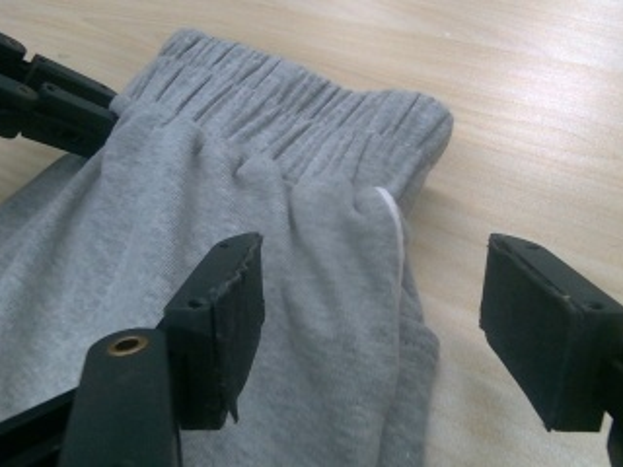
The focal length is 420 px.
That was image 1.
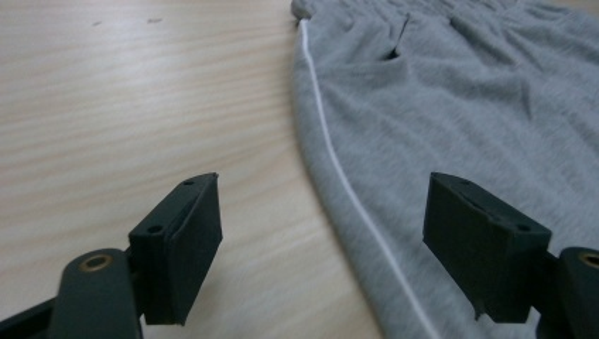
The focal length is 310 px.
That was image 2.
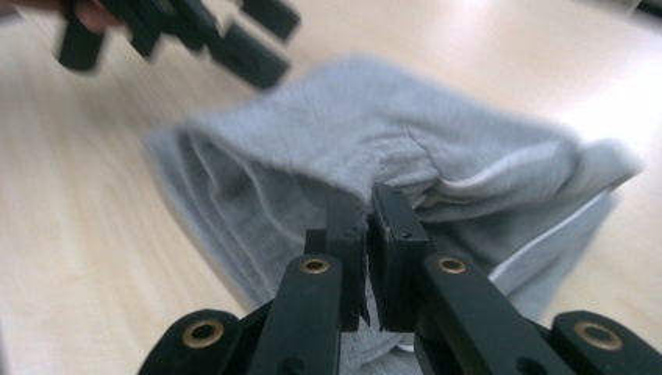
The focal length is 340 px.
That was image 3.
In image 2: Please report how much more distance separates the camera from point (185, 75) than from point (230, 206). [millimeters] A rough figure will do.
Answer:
roughly 42 mm
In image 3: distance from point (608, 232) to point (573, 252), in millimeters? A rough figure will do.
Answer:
roughly 40 mm
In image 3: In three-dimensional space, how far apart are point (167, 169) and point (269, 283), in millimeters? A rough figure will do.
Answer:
roughly 106 mm
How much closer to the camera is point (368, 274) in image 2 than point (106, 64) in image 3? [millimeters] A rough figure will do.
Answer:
157 mm
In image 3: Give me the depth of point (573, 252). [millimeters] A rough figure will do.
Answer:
roughly 189 mm
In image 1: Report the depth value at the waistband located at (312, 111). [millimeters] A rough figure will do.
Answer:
roughly 180 mm
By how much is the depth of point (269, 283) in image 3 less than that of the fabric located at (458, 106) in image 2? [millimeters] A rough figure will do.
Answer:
44 mm
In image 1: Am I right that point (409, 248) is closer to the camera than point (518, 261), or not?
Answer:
no
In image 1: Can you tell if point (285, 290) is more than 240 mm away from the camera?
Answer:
no
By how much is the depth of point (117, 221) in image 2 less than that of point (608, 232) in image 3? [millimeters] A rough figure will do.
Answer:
85 mm
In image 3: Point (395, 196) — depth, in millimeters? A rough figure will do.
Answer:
roughly 103 mm
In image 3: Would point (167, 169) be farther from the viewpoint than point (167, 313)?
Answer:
yes
